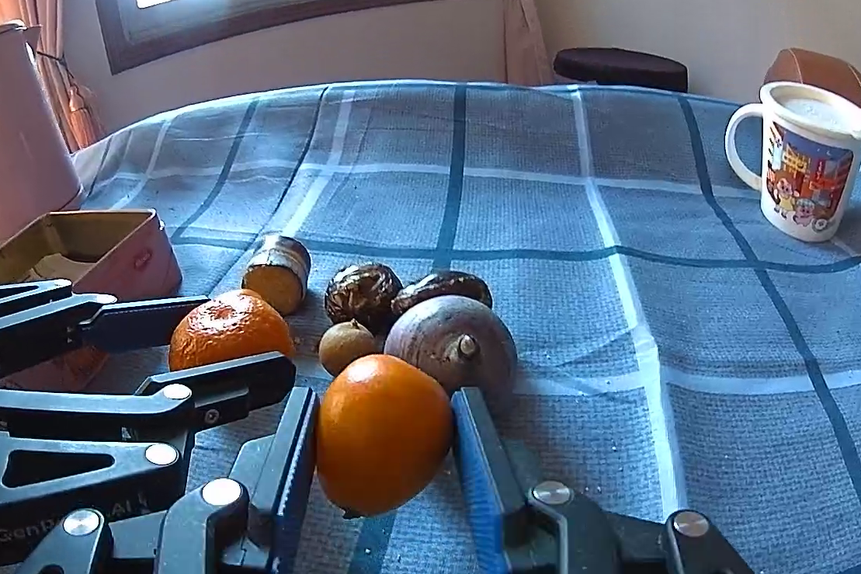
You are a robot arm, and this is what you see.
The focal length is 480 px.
Printing this photo line by line beginning at the top, would the pink kettle start printing later than the smooth round orange at [386, 420]?
Answer:
no
If someone said the smooth round orange at [386, 420] is farther from the camera than the pink kettle, would they be right or wrong?
Answer:
wrong
Suppose a detector swapped the horizontal pixel positions of the smooth round orange at [386, 420] and the pink kettle, with x growing rightward. Would the x-value it gives the smooth round orange at [386, 420] be too large or too small?
Answer:
too small
Pushing the smooth round orange at [386, 420] in a straight line until it touches the pink kettle: which way does the smooth round orange at [386, 420] travel in the camera's view, right or left?
Answer:
left
A curtain is raised over the photo from its bottom edge. Which of the pink kettle or the smooth round orange at [386, 420] gets covered first?
Answer:
the smooth round orange
